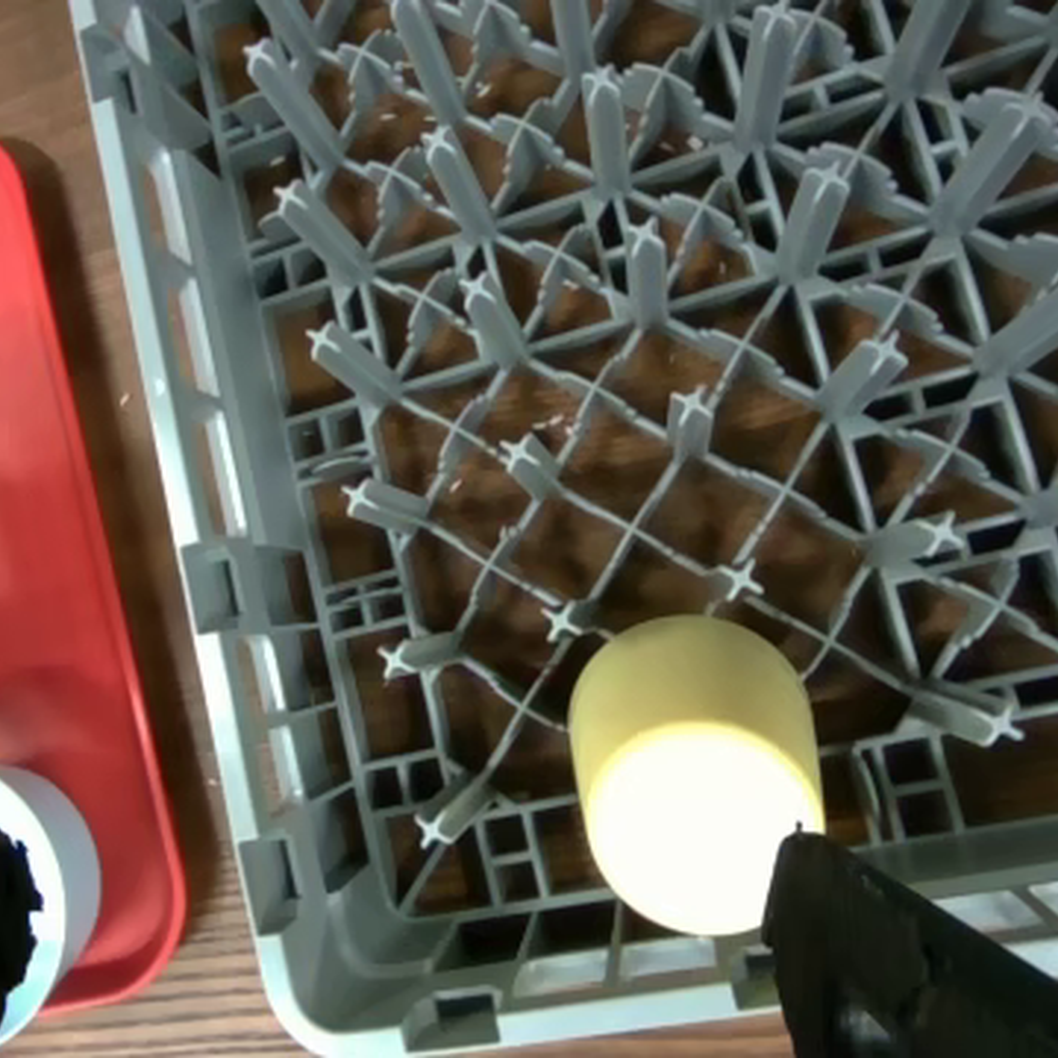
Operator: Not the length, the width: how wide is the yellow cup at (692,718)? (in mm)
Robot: 56 millimetres.
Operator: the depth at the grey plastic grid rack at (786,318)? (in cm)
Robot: 34.9 centimetres.
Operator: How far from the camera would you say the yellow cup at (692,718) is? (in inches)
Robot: 9.1 inches.
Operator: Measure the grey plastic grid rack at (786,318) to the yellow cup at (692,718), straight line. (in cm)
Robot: 18.5 centimetres.
